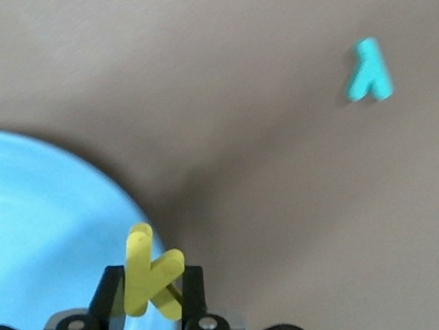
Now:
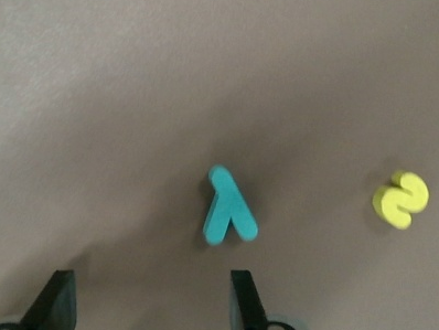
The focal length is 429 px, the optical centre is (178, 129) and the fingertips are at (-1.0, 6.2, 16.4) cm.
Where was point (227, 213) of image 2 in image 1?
[369, 76]
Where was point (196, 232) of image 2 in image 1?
[339, 91]
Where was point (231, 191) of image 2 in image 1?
[374, 58]
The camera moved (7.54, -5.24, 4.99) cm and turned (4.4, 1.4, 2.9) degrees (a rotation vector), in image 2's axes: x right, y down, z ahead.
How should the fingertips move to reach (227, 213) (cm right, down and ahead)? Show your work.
Same point in image 1: (369, 76)
Lens distortion: small
With the camera's turn undone = (369, 76) rotated by (-4.4, -1.4, -2.9) degrees = (353, 100)
Shift in x = 353 - 227 = 126 px
Pixels from centre = 353 - 178 = 175 px
Depth = (focal length * move right - pixels from centre * move ahead) / shift = (429 * 7.54 - 175 * 4.99) / 126 = (3234.66 - 873.25) / 126 = 2361.41 / 126 = 18.7 cm
Right of the camera = (x - centre x) * depth / focal length = (227 - 178) * 18.7 / 429 = 2.1 cm
Down from the camera = (y - centre y) * depth / focal length = (213 - 129) * 18.7 / 429 = 3.7 cm
Offset = (right, down, depth) - fingertips = (2.1, 3.7, 18.7) - (-1.0, 6.2, 16.4) = (3.1, -2.5, 2.3) cm
Between the fingers? no
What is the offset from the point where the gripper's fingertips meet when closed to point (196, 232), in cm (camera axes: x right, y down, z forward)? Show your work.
Same point in image 1: (339, 91)
Lens distortion: small
With the camera's turn undone = (339, 91) rotated by (-4.4, -1.4, -2.9) degrees = (325, 117)
Shift in x = 325 - 196 = 129 px
Pixels from centre = 325 - 178 = 147 px
Depth = (focal length * move right - pixels from centre * move ahead) / shift = (429 * 7.54 - 147 * 4.99) / 129 = (3234.66 - 733.53) / 129 = 2501.13 / 129 = 19.4 cm
Right of the camera = (x - centre x) * depth / focal length = (196 - 178) * 19.4 / 429 = 0.8 cm
Down from the camera = (y - centre y) * depth / focal length = (232 - 129) * 19.4 / 429 = 4.7 cm
Offset = (right, down, depth) - fingertips = (0.8, 4.7, 19.4) - (-1.0, 6.2, 16.4) = (1.8, -1.5, 3.0) cm
Between the fingers? no
